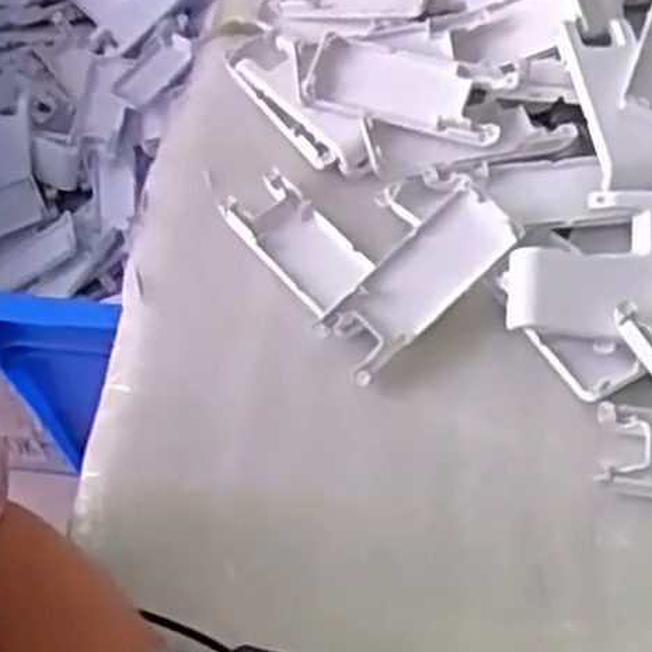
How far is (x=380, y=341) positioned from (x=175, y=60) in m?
0.469

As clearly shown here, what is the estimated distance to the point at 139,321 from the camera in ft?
1.701

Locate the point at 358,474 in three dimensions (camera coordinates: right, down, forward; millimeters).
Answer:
(14, 66, 467)

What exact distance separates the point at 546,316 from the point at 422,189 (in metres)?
0.095

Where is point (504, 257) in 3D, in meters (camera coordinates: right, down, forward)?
(0.083, -0.032, 0.491)

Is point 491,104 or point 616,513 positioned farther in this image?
point 491,104

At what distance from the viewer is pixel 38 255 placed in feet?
2.670

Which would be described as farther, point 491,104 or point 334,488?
point 491,104

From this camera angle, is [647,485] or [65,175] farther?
[65,175]

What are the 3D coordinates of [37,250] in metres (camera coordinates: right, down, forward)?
(-0.227, -0.059, 0.815)

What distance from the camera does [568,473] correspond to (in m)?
0.456

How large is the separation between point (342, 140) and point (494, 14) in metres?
0.105

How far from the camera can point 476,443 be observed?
468 millimetres

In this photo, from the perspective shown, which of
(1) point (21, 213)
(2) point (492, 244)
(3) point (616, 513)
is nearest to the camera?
(3) point (616, 513)

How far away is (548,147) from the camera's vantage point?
0.528 m

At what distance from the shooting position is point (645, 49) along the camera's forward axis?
0.523m

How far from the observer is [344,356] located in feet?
1.632

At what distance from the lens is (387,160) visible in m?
0.533

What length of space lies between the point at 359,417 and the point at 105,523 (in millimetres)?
123

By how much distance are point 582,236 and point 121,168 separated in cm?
44.6

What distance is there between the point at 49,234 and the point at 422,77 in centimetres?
38.9

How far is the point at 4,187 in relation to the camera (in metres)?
0.848

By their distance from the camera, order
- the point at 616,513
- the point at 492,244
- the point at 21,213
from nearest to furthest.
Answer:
the point at 616,513, the point at 492,244, the point at 21,213
